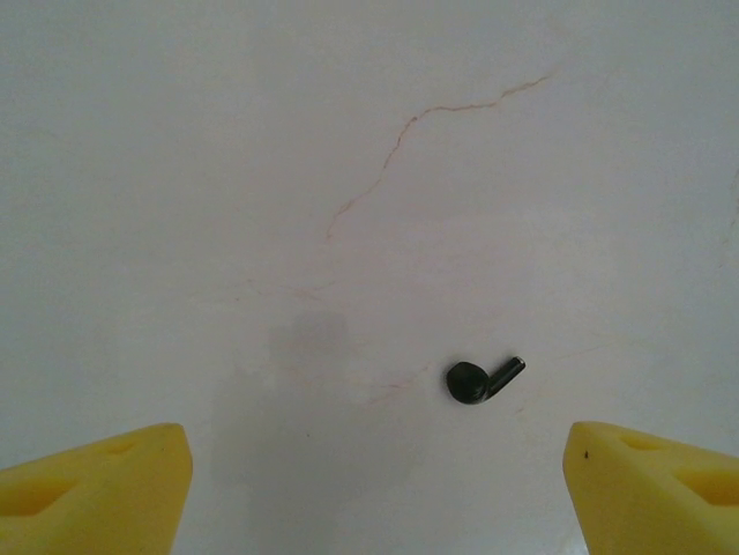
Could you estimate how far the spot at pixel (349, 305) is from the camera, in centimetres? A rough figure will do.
18 cm
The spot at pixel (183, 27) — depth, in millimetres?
187 mm
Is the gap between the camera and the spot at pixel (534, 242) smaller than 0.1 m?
No
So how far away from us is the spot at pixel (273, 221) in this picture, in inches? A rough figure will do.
7 in
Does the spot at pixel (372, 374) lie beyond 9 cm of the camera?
Yes
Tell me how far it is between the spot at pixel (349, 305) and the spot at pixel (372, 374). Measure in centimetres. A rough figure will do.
3 cm
